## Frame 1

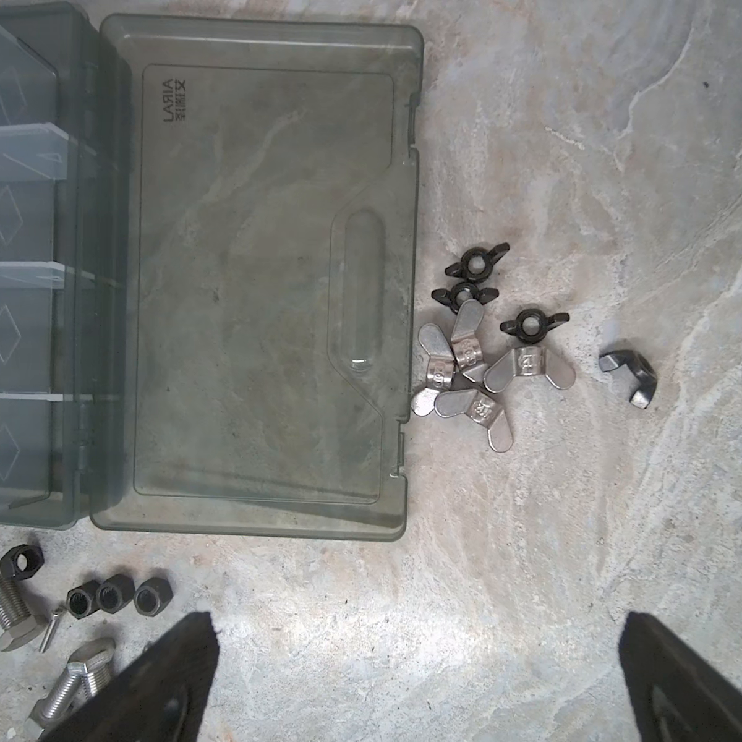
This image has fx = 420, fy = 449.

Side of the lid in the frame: left.
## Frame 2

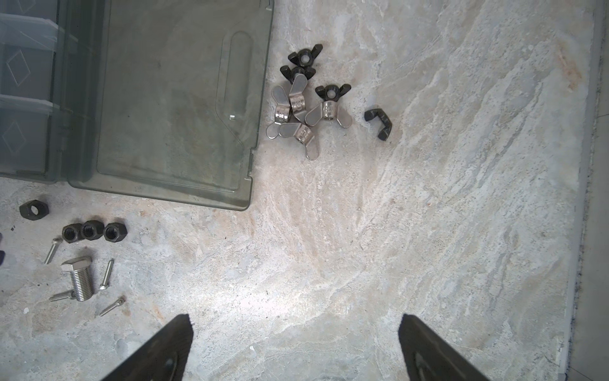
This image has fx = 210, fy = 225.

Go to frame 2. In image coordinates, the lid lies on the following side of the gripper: left.
